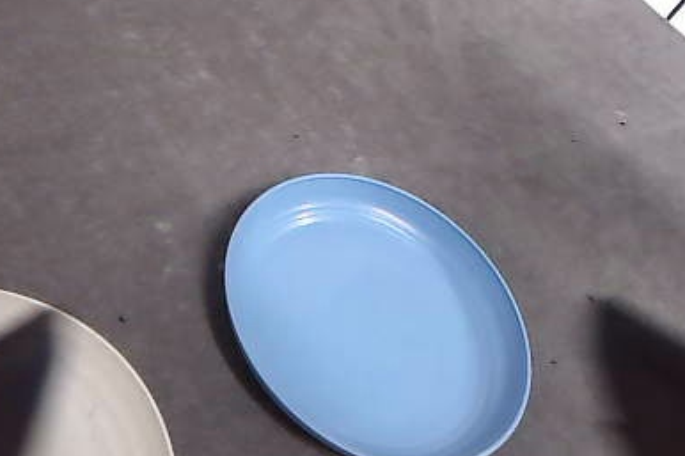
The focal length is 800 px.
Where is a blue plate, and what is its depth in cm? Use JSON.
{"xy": [380, 329], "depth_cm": 49.4}
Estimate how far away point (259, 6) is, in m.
0.696
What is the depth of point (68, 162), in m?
0.492
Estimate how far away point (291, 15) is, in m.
0.707
